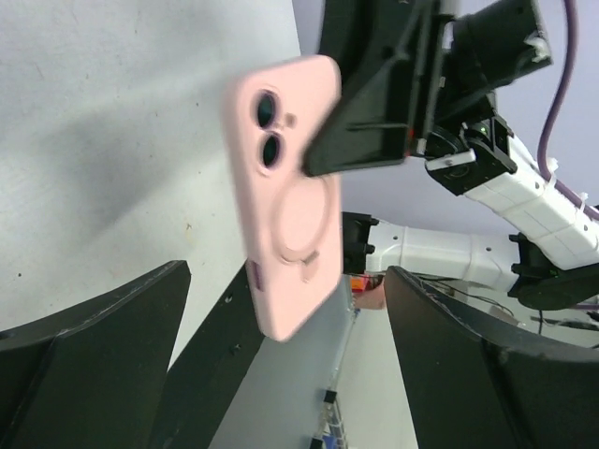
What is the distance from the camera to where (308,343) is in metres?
0.744

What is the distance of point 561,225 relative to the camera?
37.7 centimetres

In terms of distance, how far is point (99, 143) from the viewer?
28.4 cm

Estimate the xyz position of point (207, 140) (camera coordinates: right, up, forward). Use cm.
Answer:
(-10.2, 9.9, 41.4)

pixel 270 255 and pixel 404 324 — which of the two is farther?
pixel 270 255

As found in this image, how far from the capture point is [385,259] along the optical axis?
0.520 m

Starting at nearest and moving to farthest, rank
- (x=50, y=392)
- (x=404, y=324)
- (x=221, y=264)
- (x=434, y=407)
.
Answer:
(x=50, y=392) → (x=434, y=407) → (x=404, y=324) → (x=221, y=264)

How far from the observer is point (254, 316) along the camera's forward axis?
52.8 centimetres

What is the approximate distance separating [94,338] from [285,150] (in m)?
0.113

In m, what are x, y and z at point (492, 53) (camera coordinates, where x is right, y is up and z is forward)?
(0.136, 0.122, 0.254)

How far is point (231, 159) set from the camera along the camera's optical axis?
153 millimetres

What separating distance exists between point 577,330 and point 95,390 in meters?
0.862

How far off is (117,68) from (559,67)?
0.672m

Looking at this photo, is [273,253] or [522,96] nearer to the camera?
[273,253]

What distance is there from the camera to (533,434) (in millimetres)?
60

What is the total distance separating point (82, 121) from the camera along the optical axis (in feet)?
0.886

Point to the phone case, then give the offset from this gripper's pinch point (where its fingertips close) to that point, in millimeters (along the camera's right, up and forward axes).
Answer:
[286, 207], offset (0, 28, 33)

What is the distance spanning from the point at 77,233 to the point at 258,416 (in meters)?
0.409
